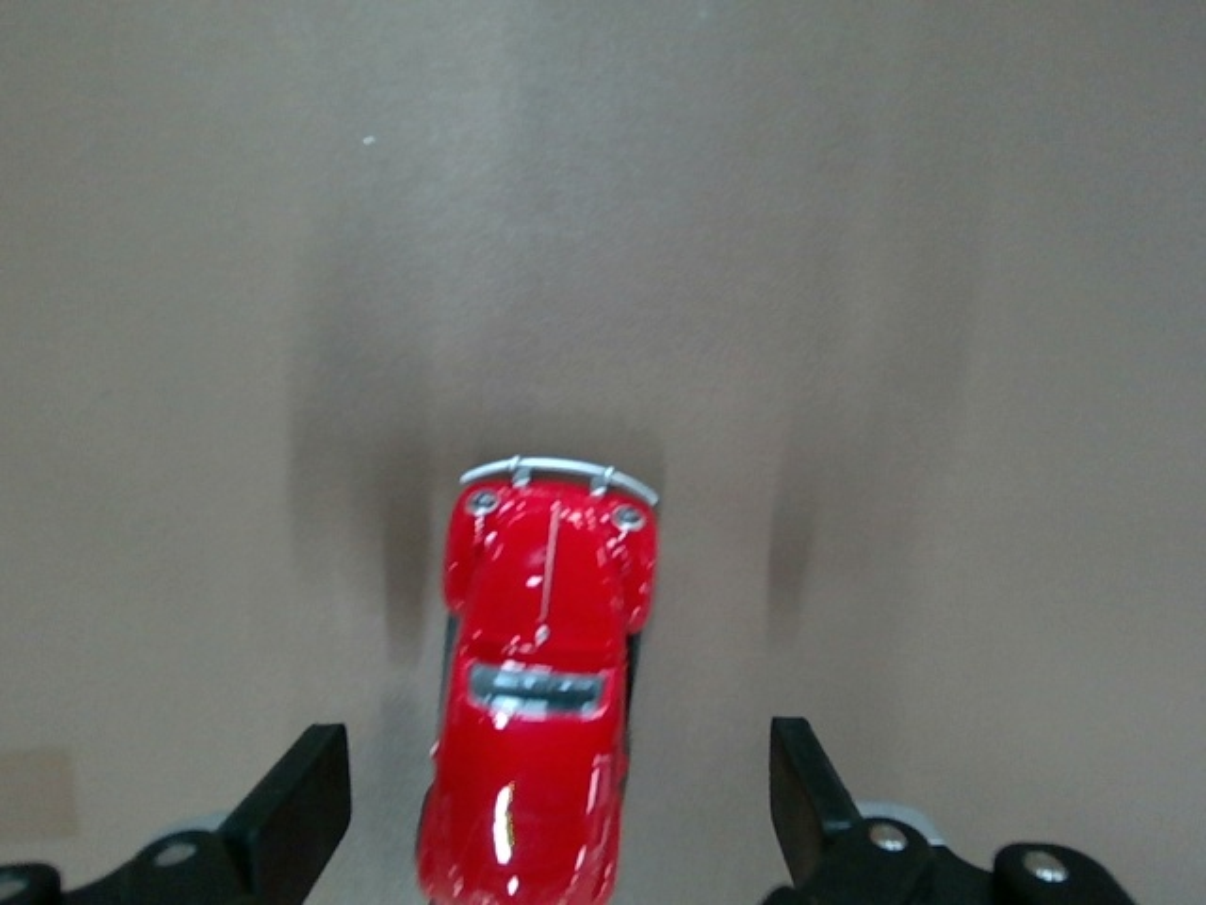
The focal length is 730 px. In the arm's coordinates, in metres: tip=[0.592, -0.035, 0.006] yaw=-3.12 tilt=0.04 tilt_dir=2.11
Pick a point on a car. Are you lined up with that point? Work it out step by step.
Car: at (551, 557)
Spot straight below the gripper: (563, 736)
Offset right in the image ≈ -0.001 m
Offset up in the image ≈ 0.046 m
Image right, in the arm's axes = (cos(yaw), sin(yaw)) = (cos(-3.12), sin(-3.12)) = (-1.000, -0.022)
Image up, in the arm's axes = (-sin(yaw), cos(yaw)) = (0.022, -1.000)
Move = offset right · image right + offset up · image up = -0.001 · (-1.000, -0.022) + 0.046 · (0.022, -1.000) = (0.002, -0.046) m
New position = tip + move = (0.592, -0.035) + (0.002, -0.046) = (0.594, -0.081) m
Length of the move = √(0.002² + (-0.046)²) = 0.046 m
Lined up (within 0.02 m)? 0.046 ≥ 0.02, so no
